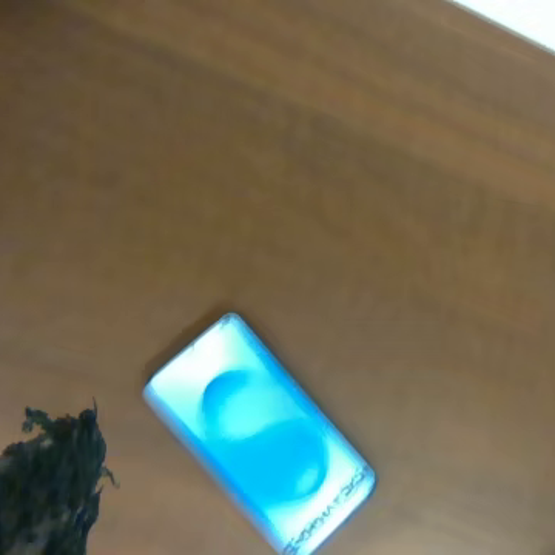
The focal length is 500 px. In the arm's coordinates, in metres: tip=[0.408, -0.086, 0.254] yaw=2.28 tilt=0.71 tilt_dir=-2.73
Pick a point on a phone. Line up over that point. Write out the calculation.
Phone: at (224, 395)
Where the gripper would land: (247, 406)
Error right in the picture ~ -0.015 m
Error up in the picture ~ 0.007 m
Picture right, in the arm's axes = (cos(yaw), sin(yaw)) = (cos(2.28), sin(2.28)) = (-0.651, 0.759)
Picture up, in the arm's axes = (-sin(yaw), cos(yaw)) = (-0.759, -0.651)
Move = error right * picture right + error up * picture up = -0.015 * (-0.651, 0.759) + 0.007 * (-0.759, -0.651) = (0.004, -0.016) m
New position = tip + move = (0.408, -0.086) + (0.004, -0.016) = (0.412, -0.102) m
Distance to move = sqrt(0.004**2 + (-0.016)**2) = 0.016 m
Lined up before the move (within 0.02 m)? 0.016 < 0.02, so yes
